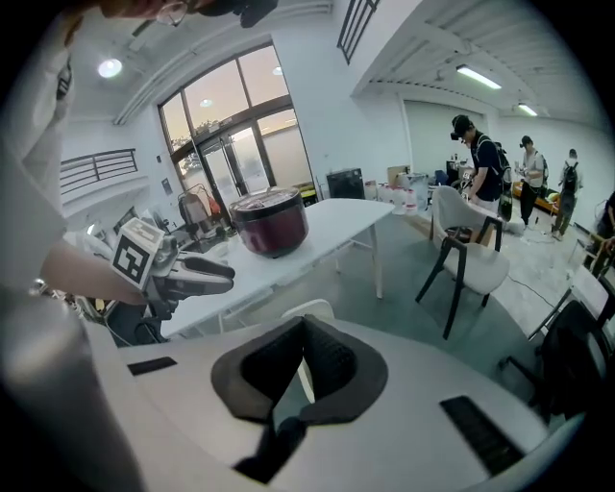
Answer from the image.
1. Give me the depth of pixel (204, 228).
14.6 feet
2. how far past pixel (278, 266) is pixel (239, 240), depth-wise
1.0 feet
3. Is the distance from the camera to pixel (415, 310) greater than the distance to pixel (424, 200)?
no
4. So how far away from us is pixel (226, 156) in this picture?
12.5 feet
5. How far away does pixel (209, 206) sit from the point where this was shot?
14.0 feet
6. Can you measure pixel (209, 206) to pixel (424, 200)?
20.8 feet
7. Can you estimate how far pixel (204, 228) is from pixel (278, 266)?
17.3 feet
